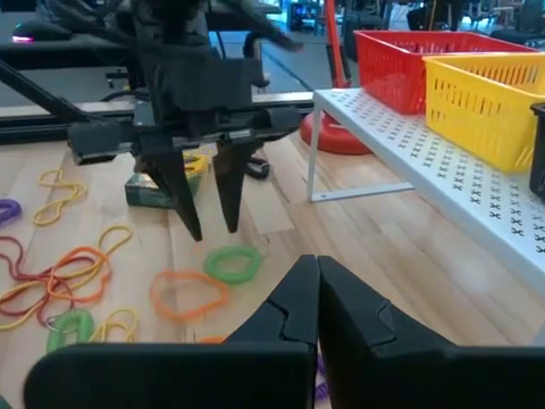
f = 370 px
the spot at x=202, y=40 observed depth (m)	0.282
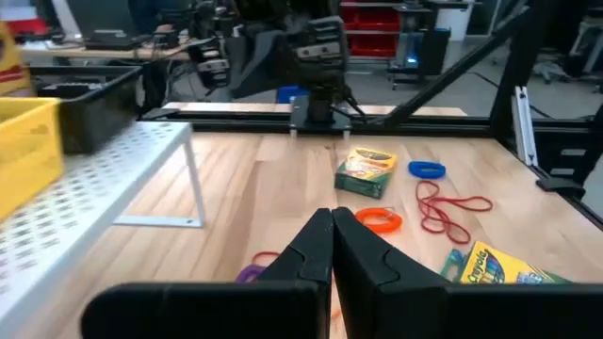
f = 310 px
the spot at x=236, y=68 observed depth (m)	0.303
